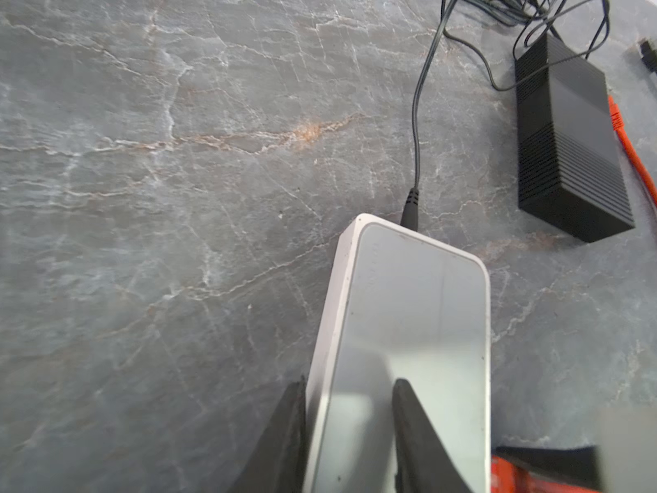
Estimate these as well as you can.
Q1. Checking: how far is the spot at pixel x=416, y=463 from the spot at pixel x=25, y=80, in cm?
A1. 18.4 cm.

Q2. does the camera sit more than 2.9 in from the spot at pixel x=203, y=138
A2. Yes.

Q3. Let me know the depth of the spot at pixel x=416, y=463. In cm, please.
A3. 6.7 cm.

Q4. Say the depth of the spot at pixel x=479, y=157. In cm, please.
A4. 18.1 cm.

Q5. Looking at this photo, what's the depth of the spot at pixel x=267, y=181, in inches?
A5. 5.2 in.

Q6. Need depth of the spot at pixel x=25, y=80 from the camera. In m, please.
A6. 0.115 m.

